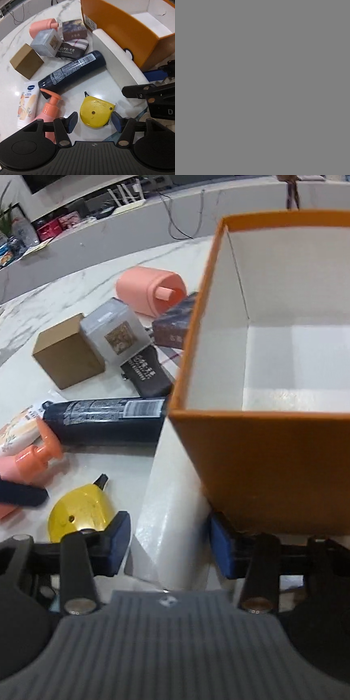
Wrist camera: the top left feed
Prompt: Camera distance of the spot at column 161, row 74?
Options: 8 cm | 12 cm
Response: 12 cm

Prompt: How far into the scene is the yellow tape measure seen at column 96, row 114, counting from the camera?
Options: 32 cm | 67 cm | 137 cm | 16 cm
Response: 16 cm

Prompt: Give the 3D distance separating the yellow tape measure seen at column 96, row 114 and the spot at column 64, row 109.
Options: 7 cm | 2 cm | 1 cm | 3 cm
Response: 7 cm

